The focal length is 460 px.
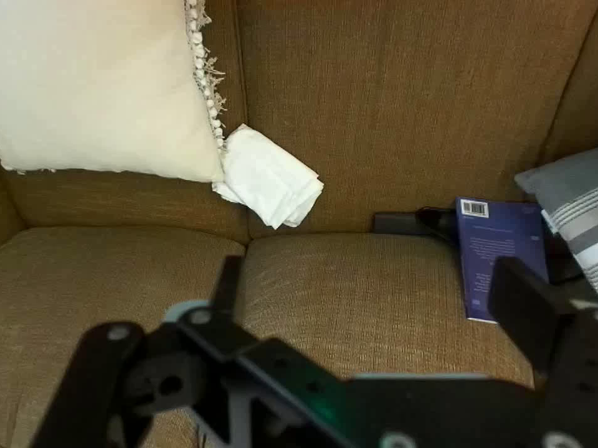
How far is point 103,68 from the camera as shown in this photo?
690mm

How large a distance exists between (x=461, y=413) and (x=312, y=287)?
0.705 m

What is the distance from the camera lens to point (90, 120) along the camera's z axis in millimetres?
735

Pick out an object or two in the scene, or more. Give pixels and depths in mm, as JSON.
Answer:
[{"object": "sofa", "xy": [407, 112], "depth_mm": 781}, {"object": "tissue", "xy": [272, 177], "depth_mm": 855}, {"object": "white pillow", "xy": [90, 80], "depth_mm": 700}, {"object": "purple book", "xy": [491, 237], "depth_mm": 779}]

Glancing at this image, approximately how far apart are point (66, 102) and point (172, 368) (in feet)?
2.421

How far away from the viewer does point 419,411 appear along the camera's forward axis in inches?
3.40

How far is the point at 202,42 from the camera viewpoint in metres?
0.769

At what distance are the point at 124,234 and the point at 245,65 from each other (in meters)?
0.447

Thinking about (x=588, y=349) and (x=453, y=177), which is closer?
(x=588, y=349)

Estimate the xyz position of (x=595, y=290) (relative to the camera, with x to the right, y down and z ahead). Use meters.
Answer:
(0.460, 0.104, 0.734)

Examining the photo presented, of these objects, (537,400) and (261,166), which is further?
(261,166)

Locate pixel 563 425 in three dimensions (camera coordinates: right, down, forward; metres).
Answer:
(0.041, 0.032, 0.074)

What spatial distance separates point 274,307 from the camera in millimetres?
761

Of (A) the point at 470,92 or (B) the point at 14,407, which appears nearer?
(B) the point at 14,407

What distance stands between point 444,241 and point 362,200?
168mm

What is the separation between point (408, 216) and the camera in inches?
34.60

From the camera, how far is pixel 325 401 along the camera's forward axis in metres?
0.080

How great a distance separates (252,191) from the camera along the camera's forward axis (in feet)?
2.846
